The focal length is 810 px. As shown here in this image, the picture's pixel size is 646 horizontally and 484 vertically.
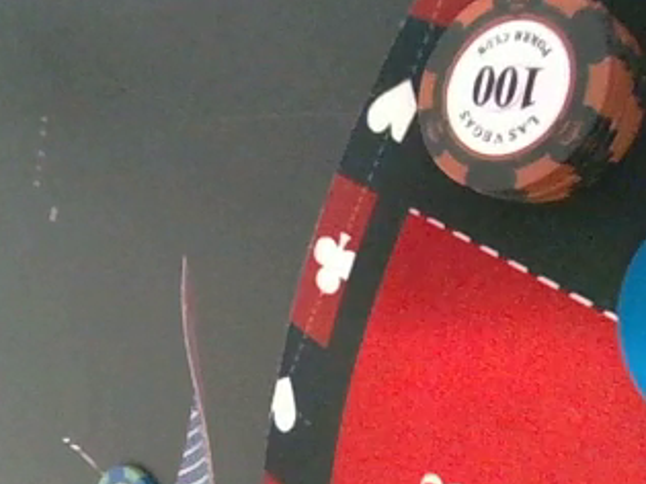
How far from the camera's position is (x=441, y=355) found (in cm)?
18.9

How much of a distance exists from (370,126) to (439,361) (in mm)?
61

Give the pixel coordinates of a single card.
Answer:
(195,480)

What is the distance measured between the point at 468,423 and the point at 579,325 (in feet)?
0.110

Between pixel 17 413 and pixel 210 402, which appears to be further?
pixel 17 413

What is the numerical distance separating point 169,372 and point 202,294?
0.030 metres

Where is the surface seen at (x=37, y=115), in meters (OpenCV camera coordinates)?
(-0.121, -0.054, 0.333)

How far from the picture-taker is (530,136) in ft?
0.526

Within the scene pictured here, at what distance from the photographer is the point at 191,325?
9.97 inches

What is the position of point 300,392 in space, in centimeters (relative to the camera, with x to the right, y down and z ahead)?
(-0.6, 4.1, 21.8)

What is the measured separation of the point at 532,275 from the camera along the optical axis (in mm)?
176

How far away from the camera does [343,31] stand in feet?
0.719

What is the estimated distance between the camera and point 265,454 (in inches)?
8.94

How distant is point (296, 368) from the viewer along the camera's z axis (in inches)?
8.64

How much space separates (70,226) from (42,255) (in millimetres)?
26

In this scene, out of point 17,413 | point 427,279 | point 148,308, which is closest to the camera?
point 427,279

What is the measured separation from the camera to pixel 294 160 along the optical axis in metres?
0.228

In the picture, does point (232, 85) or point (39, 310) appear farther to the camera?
point (39, 310)
